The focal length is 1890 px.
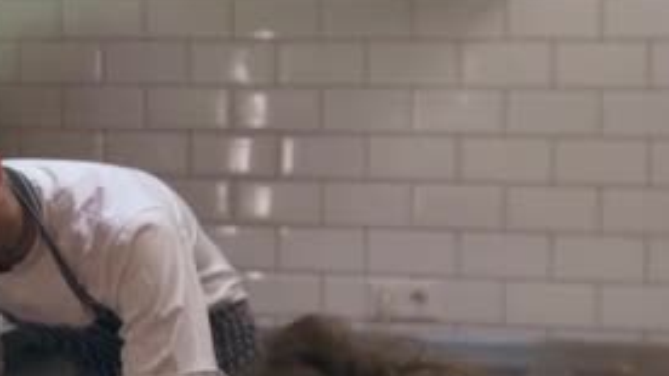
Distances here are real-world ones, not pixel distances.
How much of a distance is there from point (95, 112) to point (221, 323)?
156 cm

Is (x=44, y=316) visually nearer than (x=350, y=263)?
Yes

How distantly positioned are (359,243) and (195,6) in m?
0.70

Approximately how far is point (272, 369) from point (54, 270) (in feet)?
4.03

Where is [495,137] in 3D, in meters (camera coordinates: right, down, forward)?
(0.37, -0.12, 4.42)

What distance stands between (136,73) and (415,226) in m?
0.78

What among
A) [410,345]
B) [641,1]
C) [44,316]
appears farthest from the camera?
[641,1]

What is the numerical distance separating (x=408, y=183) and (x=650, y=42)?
635mm

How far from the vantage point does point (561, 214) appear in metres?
4.39

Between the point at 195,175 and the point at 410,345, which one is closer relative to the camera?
the point at 410,345

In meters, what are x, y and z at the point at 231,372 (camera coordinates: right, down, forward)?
(-0.17, 0.31, 3.16)

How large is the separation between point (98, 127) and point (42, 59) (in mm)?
224

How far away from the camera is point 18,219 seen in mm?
2886

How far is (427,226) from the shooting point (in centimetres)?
446

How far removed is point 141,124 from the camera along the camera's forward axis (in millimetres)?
4621

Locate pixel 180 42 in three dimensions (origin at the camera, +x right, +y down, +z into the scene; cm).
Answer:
(-37, -35, 459)

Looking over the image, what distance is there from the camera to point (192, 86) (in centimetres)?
459

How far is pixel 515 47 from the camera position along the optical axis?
440 cm

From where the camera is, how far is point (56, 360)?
4412mm

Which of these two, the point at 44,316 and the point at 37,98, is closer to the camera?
the point at 44,316

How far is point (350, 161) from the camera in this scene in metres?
4.50

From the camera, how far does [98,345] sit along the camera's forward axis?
9.98 feet

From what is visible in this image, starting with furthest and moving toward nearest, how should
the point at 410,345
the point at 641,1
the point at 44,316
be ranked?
the point at 641,1 → the point at 44,316 → the point at 410,345
